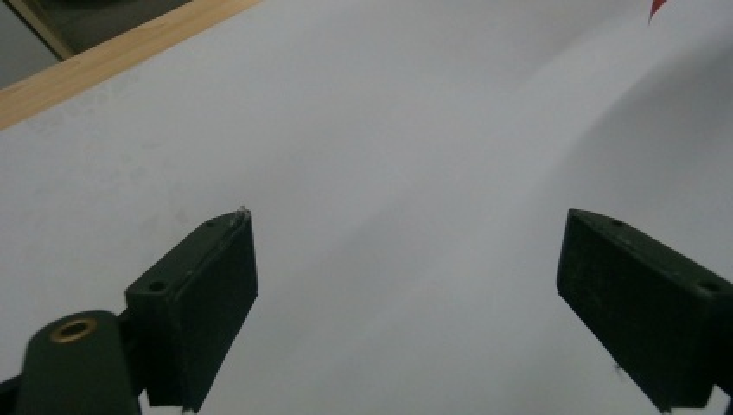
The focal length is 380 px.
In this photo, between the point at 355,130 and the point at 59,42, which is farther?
the point at 59,42

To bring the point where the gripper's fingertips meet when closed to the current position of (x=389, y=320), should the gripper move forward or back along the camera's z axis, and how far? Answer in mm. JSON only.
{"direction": "forward", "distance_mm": 83}

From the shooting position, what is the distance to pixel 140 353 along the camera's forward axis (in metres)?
0.07

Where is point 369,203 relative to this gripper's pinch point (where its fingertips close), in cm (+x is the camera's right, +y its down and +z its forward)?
(-0.8, -1.0, 12.0)

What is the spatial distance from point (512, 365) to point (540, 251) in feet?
0.21

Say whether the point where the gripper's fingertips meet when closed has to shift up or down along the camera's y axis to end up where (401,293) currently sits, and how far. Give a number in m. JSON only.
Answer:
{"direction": "down", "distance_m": 0.039}

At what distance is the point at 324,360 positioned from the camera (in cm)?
18.8

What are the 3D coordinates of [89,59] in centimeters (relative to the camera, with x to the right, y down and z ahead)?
(-26.1, -13.9, 34.9)

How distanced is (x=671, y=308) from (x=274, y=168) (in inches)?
8.74

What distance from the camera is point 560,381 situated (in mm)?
177

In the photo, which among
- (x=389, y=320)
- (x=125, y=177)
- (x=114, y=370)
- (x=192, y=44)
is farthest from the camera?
(x=192, y=44)

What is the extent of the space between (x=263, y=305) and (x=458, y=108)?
0.18 meters

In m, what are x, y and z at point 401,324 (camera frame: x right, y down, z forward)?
(0.018, 0.061, 0.195)

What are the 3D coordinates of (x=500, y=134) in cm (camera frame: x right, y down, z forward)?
(9.1, -5.0, 25.4)

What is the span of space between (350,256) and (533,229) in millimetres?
108

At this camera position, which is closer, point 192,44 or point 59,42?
point 192,44

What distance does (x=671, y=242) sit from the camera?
208 mm

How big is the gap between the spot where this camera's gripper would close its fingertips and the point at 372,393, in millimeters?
105

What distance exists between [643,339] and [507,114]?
0.21m

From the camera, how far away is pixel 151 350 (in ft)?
0.22

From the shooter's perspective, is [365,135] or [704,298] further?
[365,135]

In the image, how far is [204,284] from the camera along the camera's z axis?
7.4 cm

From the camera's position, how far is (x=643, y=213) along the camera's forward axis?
0.22m

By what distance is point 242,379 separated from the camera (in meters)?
0.19

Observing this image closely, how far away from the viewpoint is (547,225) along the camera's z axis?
0.22m

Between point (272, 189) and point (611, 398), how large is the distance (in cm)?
21.3

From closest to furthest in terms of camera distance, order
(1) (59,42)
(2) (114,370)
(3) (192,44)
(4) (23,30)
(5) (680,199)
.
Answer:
1. (2) (114,370)
2. (5) (680,199)
3. (3) (192,44)
4. (4) (23,30)
5. (1) (59,42)
